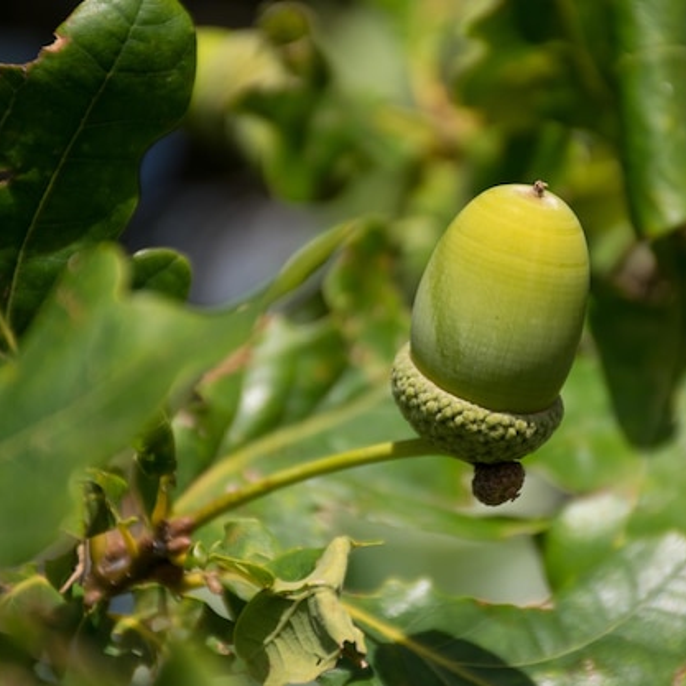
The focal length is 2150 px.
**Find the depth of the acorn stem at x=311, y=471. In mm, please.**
Roughly 206 mm

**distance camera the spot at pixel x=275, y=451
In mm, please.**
Roughly 256 mm

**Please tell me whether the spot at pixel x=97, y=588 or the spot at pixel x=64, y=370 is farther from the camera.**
The spot at pixel x=97, y=588

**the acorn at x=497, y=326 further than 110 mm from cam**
Yes

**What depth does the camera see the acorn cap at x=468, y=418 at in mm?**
Roughly 196 mm

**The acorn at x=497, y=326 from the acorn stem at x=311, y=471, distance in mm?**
Roughly 26 mm

